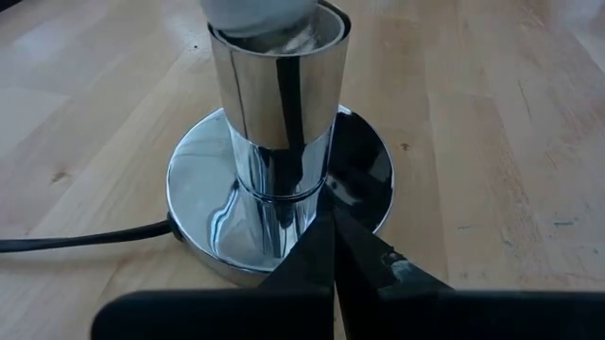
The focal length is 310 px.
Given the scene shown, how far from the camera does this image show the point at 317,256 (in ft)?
0.234

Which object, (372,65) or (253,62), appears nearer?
(253,62)

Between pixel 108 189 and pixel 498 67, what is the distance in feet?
0.798

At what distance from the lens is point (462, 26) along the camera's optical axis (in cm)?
23.7

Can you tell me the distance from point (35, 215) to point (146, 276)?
58 mm

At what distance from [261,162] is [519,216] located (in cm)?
11.8

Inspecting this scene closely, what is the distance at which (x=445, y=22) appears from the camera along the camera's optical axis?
0.240m

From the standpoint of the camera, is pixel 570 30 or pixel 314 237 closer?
pixel 314 237

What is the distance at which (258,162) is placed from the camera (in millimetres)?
95

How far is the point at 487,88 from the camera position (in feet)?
0.625

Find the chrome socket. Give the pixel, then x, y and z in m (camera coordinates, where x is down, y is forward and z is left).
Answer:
(277, 142), at (-0.009, 0.087, 0.008)

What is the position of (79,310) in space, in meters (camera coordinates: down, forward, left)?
(0.048, 0.106, 0.079)

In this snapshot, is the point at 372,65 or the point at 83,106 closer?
the point at 83,106

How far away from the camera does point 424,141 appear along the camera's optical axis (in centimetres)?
16.1

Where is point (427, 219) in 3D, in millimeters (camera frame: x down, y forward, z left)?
(20, 132, -53)

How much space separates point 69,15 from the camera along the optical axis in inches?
8.88

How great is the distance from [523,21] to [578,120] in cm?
11.8

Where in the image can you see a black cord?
(77, 242)

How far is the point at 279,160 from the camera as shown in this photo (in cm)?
9.3
